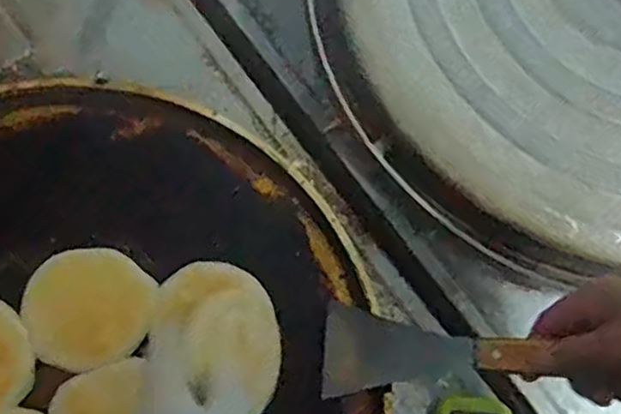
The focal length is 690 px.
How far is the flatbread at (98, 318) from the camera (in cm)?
59.4
